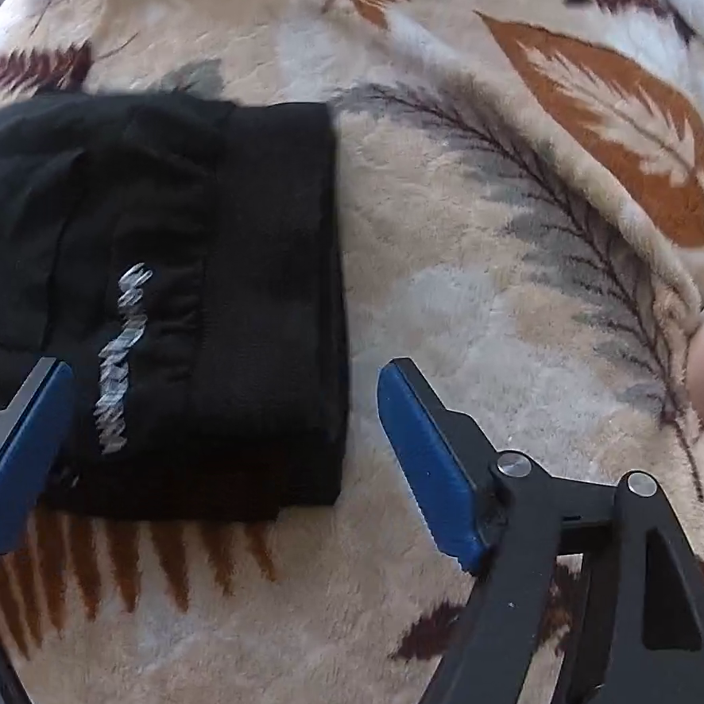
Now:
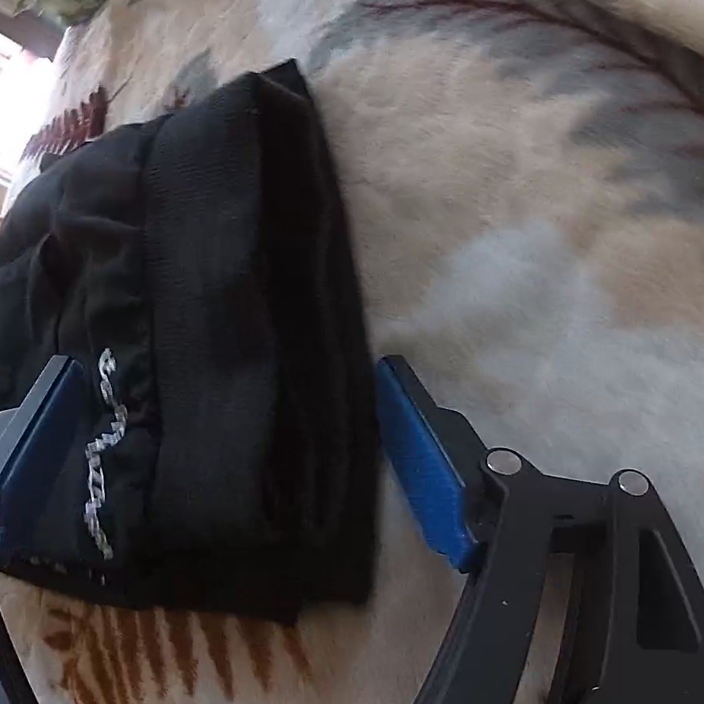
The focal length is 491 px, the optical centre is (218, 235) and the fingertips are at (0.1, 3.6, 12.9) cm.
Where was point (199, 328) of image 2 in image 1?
[260, 265]
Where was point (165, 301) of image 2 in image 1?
[229, 237]
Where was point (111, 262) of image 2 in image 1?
[177, 194]
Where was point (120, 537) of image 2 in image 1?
[147, 424]
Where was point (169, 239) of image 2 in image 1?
[241, 193]
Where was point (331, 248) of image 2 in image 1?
[335, 245]
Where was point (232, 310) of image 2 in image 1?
[293, 261]
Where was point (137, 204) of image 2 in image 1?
[213, 158]
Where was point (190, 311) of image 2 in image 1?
[253, 251]
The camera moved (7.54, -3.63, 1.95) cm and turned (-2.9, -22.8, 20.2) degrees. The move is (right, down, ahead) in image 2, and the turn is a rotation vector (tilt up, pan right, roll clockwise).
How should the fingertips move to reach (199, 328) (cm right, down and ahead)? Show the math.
In image 1: (260, 265)
Lens distortion: small
Corrected for the turn = (260, 265) rotated by (2.9, 22.8, -20.2) degrees = (476, 187)
Shift in x = 476 - 199 = 277 px
Pixels from centre = 476 - 218 = 258 px
Depth = (focal length × move right - pixels from centre × move ahead) / shift = (491 × 7.54 - 258 × 1.95) / 277 = (3702.14 - 503.1) / 277 = 3199.04 / 277 = 11.5 cm
Right of the camera = (x - centre x) × depth / focal length = (199 - 218) × 11.5 / 491 = -0.4 cm
Down from the camera = (y - centre y) × depth / focal length = (328 - 235) × 11.5 / 491 = 2.2 cm
Offset = (right, down, depth) - fingertips = (-0.4, 2.2, 11.5) - (0.1, 3.6, 12.9) = (-0.5, -1.4, -1.4) cm
Between the fingers? maybe
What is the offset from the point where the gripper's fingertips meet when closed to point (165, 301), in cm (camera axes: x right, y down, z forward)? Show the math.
In image 1: (229, 237)
Lens distortion: small
Corrected for the turn = (229, 237) rotated by (2.9, 22.8, -20.2) degrees = (429, 170)
Shift in x = 429 - 165 = 264 px
Pixels from centre = 429 - 218 = 211 px
Depth = (focal length × move right - pixels from centre × move ahead) / shift = (491 × 7.54 - 211 × 1.95) / 264 = (3702.14 - 411.45) / 264 = 3290.69 / 264 = 12.5 cm
Right of the camera = (x - centre x) × depth / focal length = (165 - 218) × 12.5 / 491 = -1.3 cm
Down from the camera = (y - centre y) × depth / focal length = (301 - 235) × 12.5 / 491 = 1.7 cm
Offset = (right, down, depth) - fingertips = (-1.3, 1.7, 12.5) - (0.1, 3.6, 12.9) = (-1.4, -1.9, -0.4) cm
Between the fingers? no
